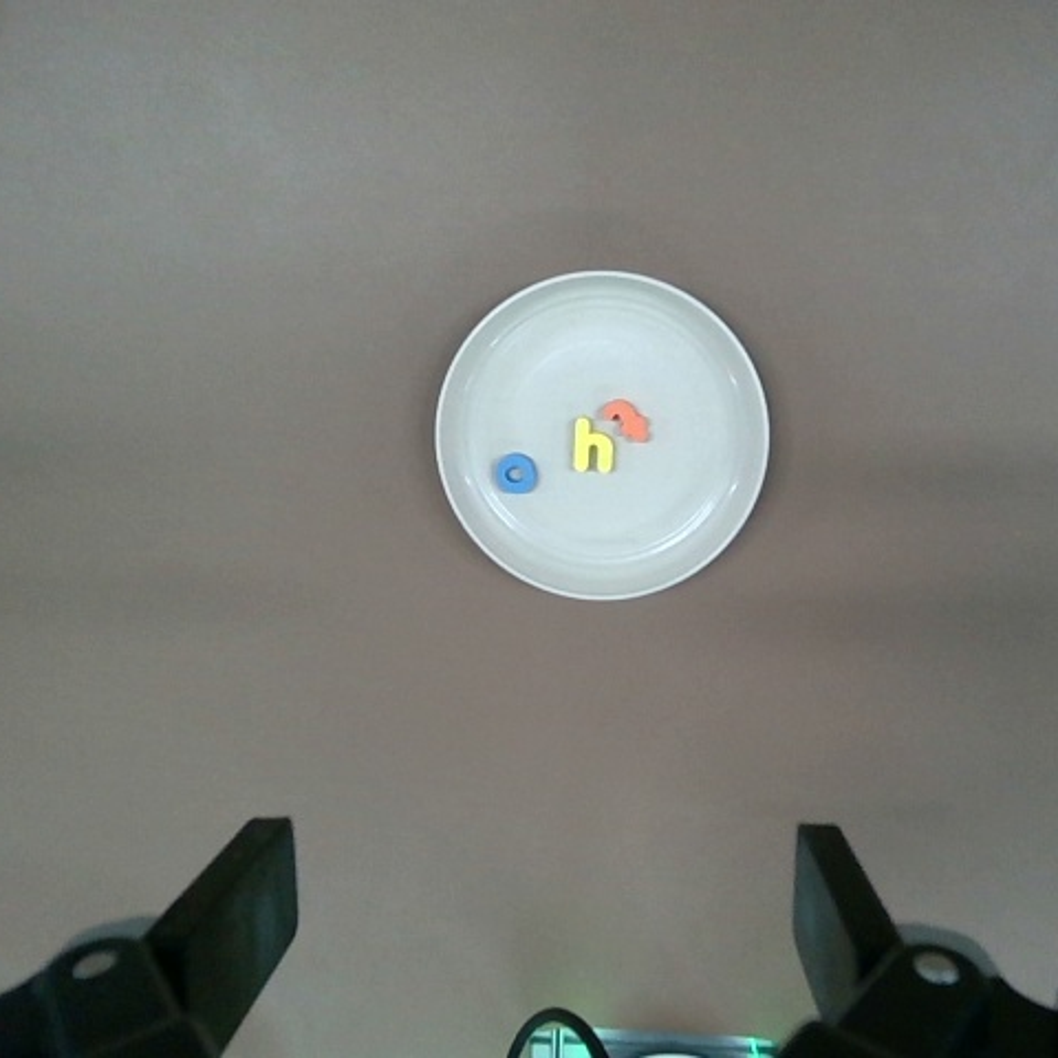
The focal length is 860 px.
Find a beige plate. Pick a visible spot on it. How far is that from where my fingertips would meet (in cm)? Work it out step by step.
Where the fingertips would meet: pixel (553, 842), depth ≈ 16.4 cm
Beige plate: pixel (638, 541), depth ≈ 54.6 cm
Ahead = object depth − fingertip depth = 54.6 − 16.4 = 38.2 cm
Right of the fingertips ≈ 2.9 cm
Down from the fingertips ≈ -5.4 cm
Total distance = √(ahead² + right² + down²) = √(38.2² + 2.9² + (-5.4)²) = 38.7 cm
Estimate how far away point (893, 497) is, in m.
0.538
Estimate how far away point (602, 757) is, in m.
0.600
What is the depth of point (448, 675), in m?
0.585
